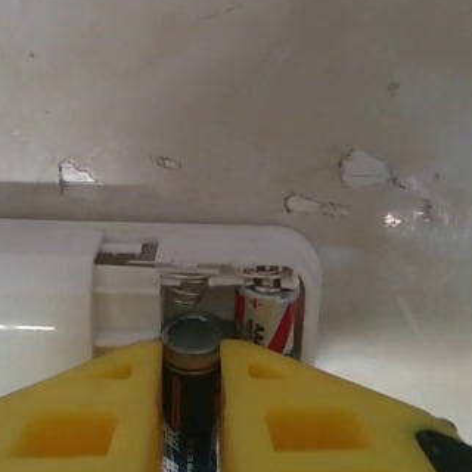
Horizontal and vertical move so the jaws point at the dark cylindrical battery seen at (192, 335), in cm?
Relative to where the gripper currently aims, the dark cylindrical battery seen at (192, 335) lies 0.0 cm right and 1.0 cm up.
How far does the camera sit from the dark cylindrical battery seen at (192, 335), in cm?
From the lens, the dark cylindrical battery seen at (192, 335) is about 8.7 cm away.
